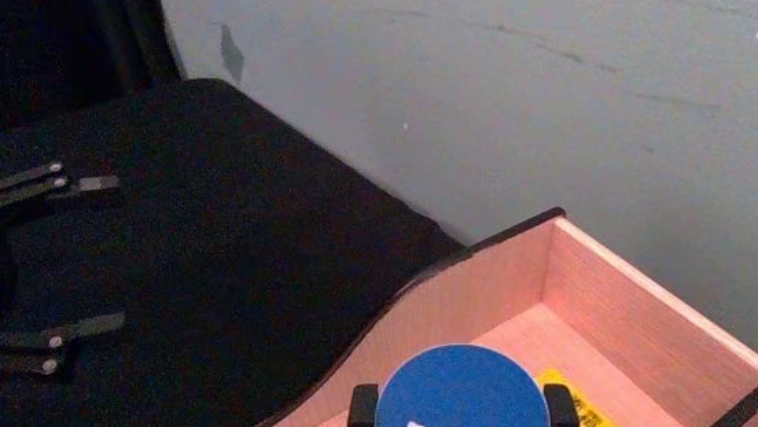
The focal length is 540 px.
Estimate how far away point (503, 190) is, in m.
0.383
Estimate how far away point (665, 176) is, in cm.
27.9
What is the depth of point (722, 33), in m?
0.228
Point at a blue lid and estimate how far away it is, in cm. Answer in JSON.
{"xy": [462, 424], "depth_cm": 14.3}
